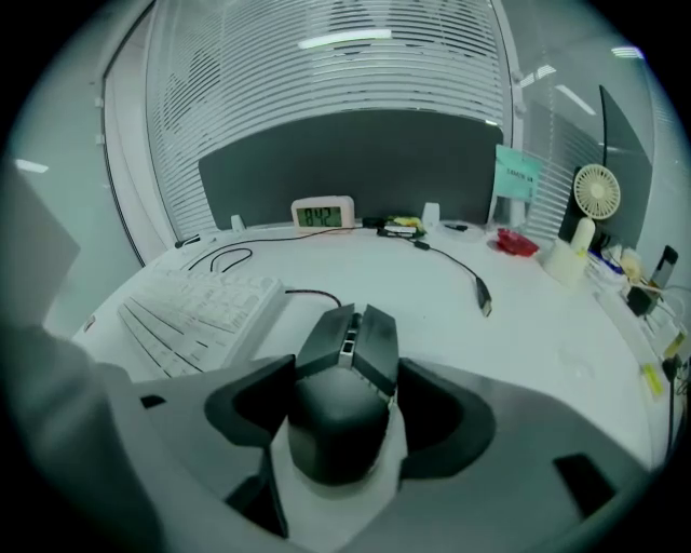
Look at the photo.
Operator: the depth at pixel [496, 239]? A rough figure will do.
Robot: It's about 29 cm away.
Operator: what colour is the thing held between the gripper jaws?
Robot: It's mostly black or dark grey.
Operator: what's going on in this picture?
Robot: A fisheye wrist view of a gripper holding a computer mouse over a cluttered white office desk, with blinds behind it.
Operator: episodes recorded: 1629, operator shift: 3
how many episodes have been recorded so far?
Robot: 1629 episodes
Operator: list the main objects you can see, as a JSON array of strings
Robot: ["computer mouse", "keyboard", "digital clock", "small fan", "USB cable", "sticky note", "window blinds", "desk", "desk divider", "gripper"]
Operator: Of pixel [416, 167] and the mouse near [343, 405], which one is farther from the camera?
Robot: The farther one is pixel [416, 167].
Operator: What is the distance between the camera and pixel [216, 365]? A rough figure will do.
Robot: 9 cm or so.
Operator: If you stretched a string from pixel [226, 277] straight to the mouse near [343, 405], how long would it be? A rough figure will do.
Robot: Close to 17 cm.
